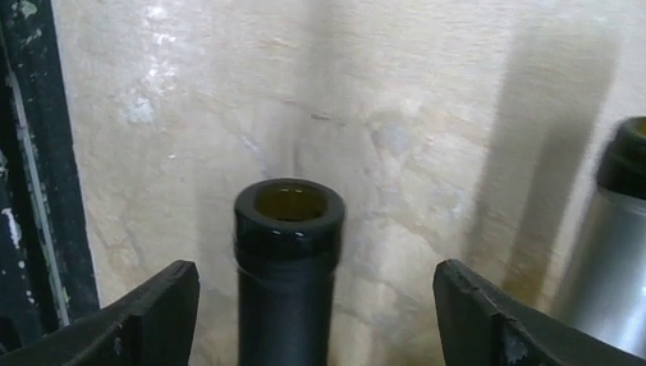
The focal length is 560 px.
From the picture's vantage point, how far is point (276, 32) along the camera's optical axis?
6.46 inches

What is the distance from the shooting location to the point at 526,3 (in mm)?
157

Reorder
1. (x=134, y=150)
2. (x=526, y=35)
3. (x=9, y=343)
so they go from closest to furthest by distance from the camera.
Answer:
1. (x=526, y=35)
2. (x=134, y=150)
3. (x=9, y=343)

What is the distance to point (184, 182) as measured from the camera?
18.9cm

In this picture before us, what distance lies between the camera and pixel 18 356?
3.29 inches

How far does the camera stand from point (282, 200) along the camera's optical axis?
0.146 meters

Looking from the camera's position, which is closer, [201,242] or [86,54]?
[86,54]

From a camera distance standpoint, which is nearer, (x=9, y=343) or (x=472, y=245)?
(x=472, y=245)

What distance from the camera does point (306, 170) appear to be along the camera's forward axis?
18.4 cm

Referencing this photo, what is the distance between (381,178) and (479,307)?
8.2 cm

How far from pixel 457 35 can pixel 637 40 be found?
51 millimetres

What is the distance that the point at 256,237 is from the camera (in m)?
0.133

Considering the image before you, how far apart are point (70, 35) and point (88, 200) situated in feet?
0.188

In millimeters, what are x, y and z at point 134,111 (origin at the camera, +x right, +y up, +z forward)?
(-60, 22, 178)

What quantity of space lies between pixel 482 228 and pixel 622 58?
0.067m

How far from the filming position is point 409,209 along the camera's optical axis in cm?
19.0

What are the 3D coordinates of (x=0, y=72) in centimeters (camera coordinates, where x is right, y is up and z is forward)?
(-10.2, 3.5, 17.6)

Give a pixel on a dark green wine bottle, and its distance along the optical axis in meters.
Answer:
[285, 239], 0.131 meters
